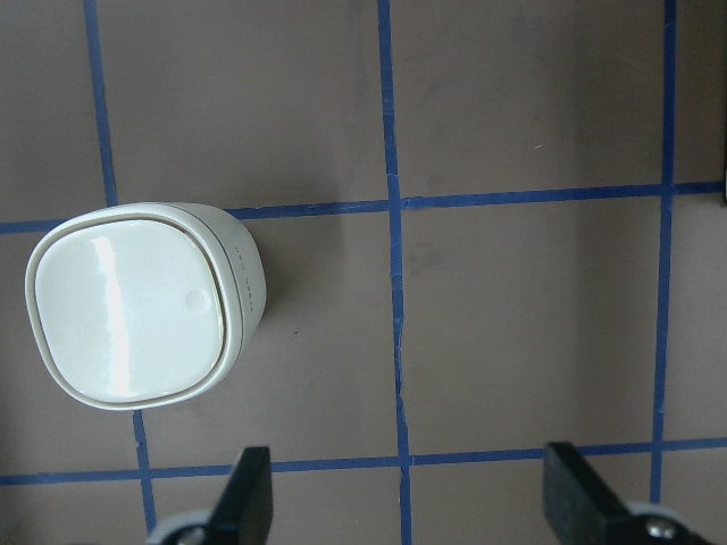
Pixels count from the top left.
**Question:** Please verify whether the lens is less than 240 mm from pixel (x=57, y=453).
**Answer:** No.

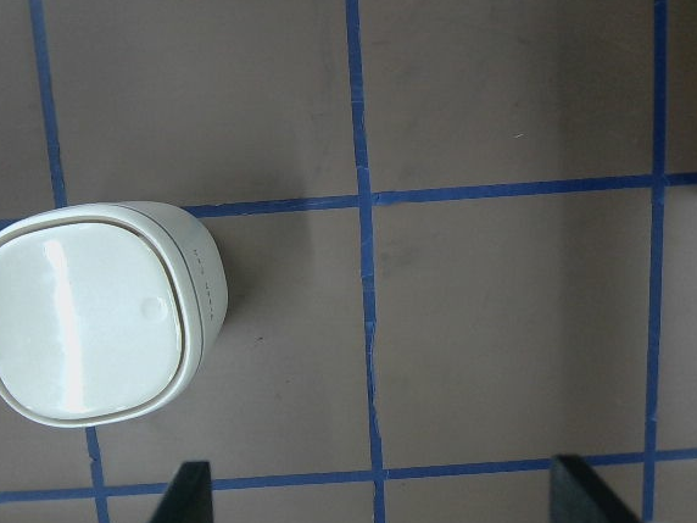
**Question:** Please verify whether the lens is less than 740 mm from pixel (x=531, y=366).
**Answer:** Yes.

